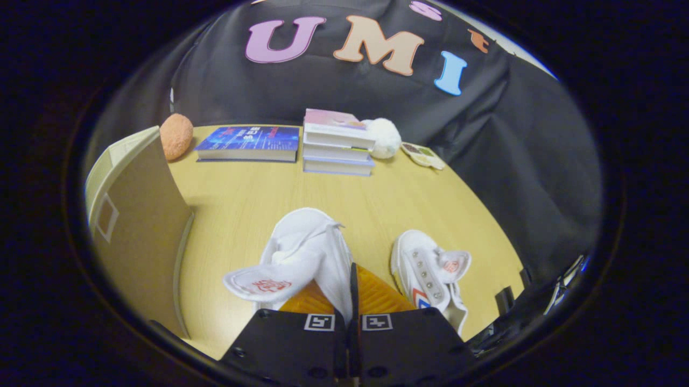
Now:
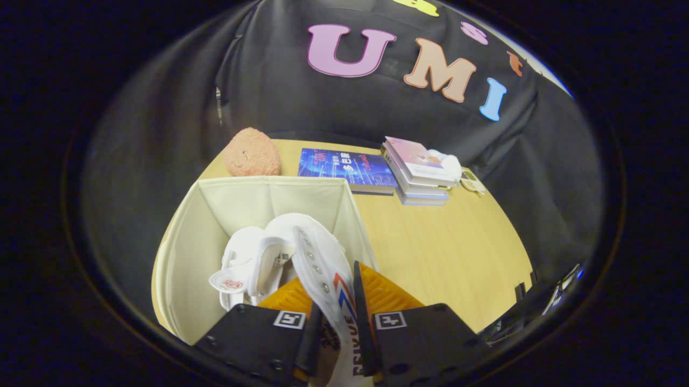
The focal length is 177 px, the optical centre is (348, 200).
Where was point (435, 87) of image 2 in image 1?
[373, 60]
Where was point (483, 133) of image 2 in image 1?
[442, 108]
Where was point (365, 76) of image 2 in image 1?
[296, 58]
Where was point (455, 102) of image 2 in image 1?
[402, 75]
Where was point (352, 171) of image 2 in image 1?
[251, 139]
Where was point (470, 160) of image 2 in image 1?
[429, 138]
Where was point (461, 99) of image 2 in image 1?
[408, 71]
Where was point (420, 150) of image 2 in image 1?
[342, 117]
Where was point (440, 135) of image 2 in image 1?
[387, 110]
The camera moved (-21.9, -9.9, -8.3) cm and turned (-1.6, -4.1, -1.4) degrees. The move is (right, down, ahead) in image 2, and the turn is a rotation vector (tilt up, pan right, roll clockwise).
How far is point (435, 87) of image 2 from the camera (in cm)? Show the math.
In image 1: (373, 60)
Lens distortion: too large to triangulate
Depth ≈ 54.0 cm
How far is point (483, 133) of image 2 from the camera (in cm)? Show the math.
In image 1: (442, 108)
Lens distortion: too large to triangulate
Depth ≈ 70.3 cm
